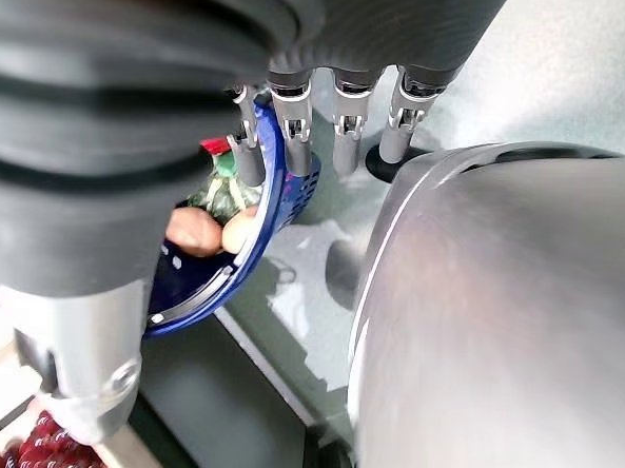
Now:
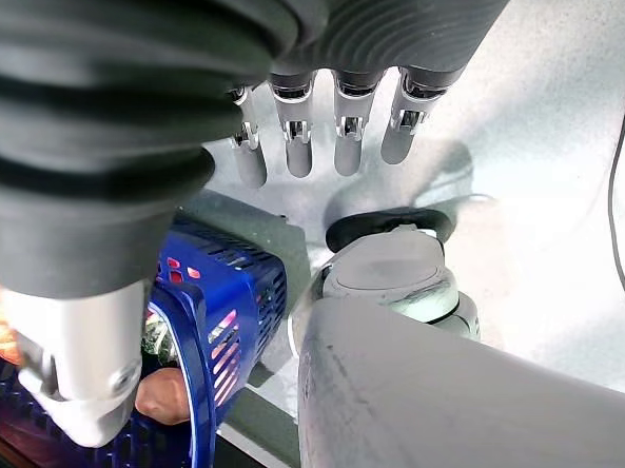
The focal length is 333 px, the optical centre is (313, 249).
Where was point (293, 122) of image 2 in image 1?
on the gripper
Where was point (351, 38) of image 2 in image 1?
on the gripper
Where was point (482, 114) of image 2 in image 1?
[548, 104]
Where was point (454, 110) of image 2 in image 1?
[527, 90]
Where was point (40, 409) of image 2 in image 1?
hidden
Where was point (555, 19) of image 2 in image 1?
out of view
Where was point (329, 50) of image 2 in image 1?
on the gripper
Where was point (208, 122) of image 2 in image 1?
on the gripper
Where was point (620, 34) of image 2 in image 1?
out of view
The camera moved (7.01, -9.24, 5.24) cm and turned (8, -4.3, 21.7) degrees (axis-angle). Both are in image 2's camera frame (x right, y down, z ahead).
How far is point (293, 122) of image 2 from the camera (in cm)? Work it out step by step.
Match in image 1: it moves with the camera, so can't triangulate
Depth ≈ 16.0 cm
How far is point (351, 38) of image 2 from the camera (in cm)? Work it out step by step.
Match in image 1: it moves with the camera, so can't triangulate
Depth ≈ 8.5 cm
